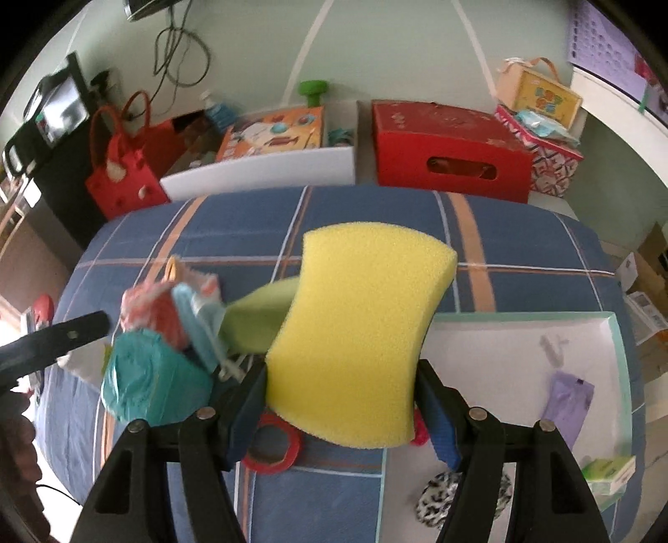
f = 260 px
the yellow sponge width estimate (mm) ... 58
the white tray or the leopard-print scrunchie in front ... leopard-print scrunchie
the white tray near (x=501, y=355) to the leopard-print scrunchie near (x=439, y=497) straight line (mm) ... 143
